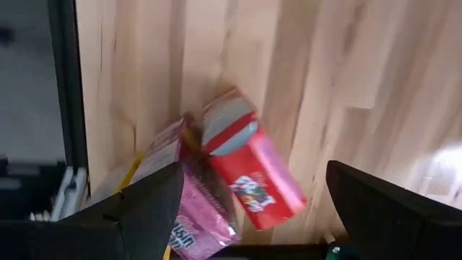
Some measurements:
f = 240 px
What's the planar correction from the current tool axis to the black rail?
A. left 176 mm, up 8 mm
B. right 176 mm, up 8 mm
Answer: A
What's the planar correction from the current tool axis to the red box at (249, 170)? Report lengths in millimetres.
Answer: left 3 mm, down 15 mm
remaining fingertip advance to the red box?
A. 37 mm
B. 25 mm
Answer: B
